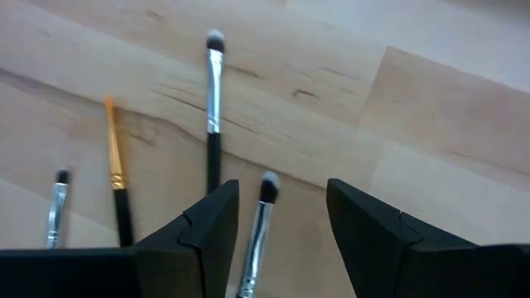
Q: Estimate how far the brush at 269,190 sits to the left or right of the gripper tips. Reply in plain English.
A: The side offset from the fingertips to the brush at 269,190 works out to 0.8 centimeters to the left.
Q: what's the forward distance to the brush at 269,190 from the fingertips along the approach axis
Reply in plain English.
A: Projected onto the approach axis, the distance from the fingertips to the brush at 269,190 comes to 1.2 centimeters.
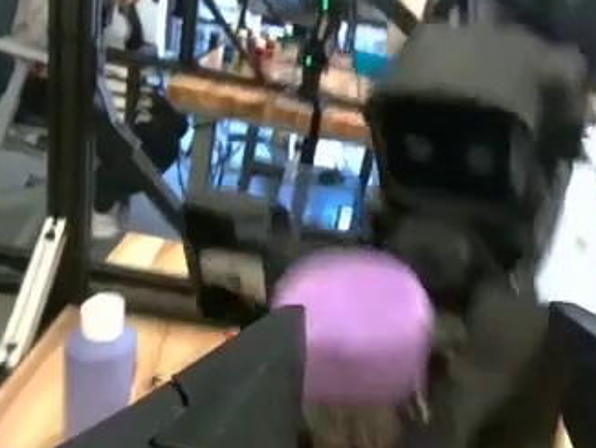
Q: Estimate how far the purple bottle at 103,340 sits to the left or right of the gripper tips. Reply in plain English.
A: The side offset from the fingertips to the purple bottle at 103,340 works out to 21.0 centimeters to the left.
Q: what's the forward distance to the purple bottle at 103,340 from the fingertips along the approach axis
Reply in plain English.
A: Projected onto the approach axis, the distance from the fingertips to the purple bottle at 103,340 comes to 27.2 centimeters.
